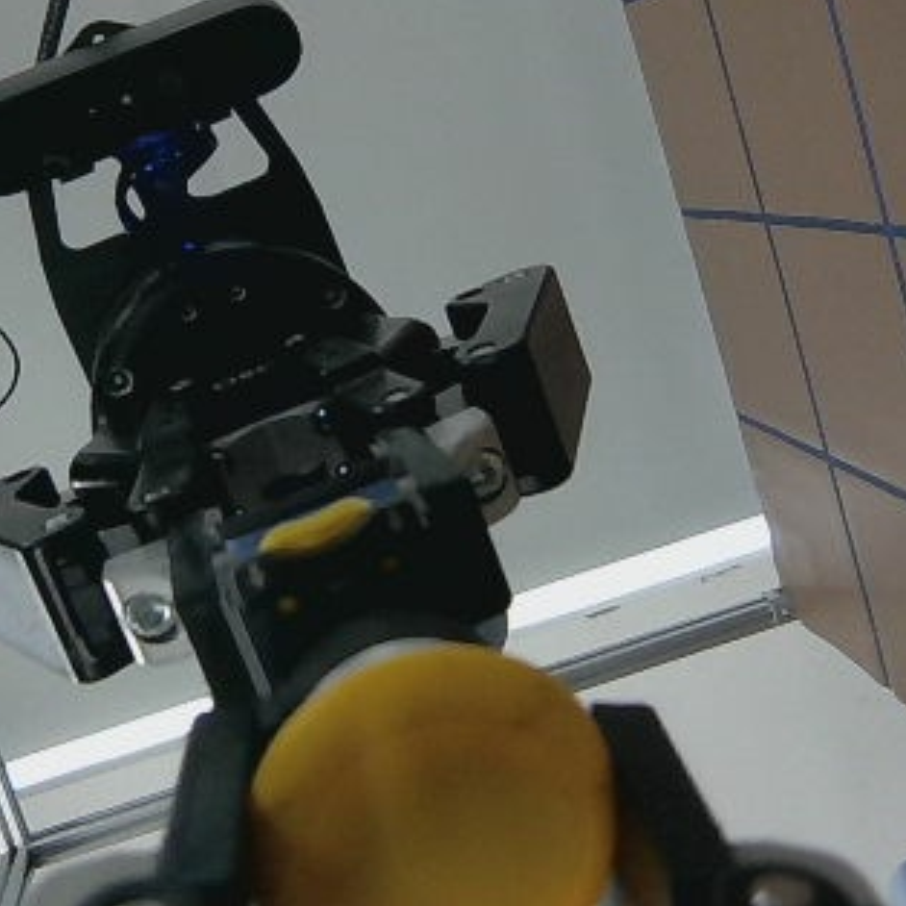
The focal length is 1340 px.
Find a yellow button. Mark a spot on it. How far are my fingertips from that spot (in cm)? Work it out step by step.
Where the fingertips would meet: at (424, 792), depth ≈ 16.0 cm
Yellow button: at (431, 806), depth ≈ 13.6 cm
Ahead = object depth - fingertip depth = 13.6 - 16.0 = -2.4 cm
Right of the fingertips ≈ -0.1 cm
Down from the fingertips ≈ -0.7 cm
Straight-line distance = √(ahead² + right² + down²) = √((-2.4)² + (-0.1)² + (-0.7)²) = 2.5 cm
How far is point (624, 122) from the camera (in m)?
2.457
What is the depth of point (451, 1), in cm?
242.4
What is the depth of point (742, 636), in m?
1.579
